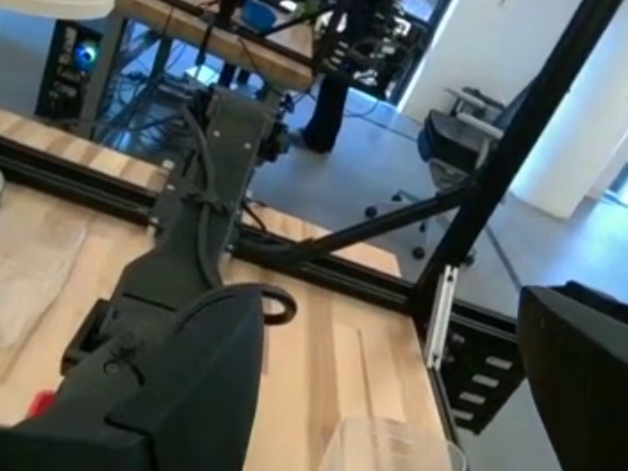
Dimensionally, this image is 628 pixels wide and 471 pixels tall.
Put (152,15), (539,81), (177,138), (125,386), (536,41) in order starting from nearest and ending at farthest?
(125,386), (539,81), (152,15), (177,138), (536,41)

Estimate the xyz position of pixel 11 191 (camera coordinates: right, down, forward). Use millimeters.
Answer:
(-392, -57, 761)

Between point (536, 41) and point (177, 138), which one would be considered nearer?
point (177, 138)

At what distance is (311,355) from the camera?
0.737 meters

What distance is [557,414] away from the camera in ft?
0.299

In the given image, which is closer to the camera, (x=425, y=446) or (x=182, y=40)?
(x=425, y=446)

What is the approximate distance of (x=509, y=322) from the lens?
3.273ft

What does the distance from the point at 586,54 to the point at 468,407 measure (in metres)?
0.623

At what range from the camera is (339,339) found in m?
0.792

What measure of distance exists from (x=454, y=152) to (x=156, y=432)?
322.9 centimetres

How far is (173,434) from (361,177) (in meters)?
3.687

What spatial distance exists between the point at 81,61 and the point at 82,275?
2085mm

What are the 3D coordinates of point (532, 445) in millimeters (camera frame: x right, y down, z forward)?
(879, 841, 2308)

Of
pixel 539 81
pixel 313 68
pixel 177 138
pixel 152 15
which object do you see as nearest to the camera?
pixel 539 81

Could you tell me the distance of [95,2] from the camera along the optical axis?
1.869ft

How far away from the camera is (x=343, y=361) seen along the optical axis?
75.6 cm

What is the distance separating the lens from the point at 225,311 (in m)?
0.097

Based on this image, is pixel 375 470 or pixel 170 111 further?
pixel 170 111

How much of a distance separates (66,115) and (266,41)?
3.146 feet

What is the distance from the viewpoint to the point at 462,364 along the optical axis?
97.8cm

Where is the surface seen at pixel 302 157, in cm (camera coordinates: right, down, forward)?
(-6.9, -48.7, 360.7)

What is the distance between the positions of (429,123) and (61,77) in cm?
190.2

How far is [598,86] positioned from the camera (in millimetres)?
4528
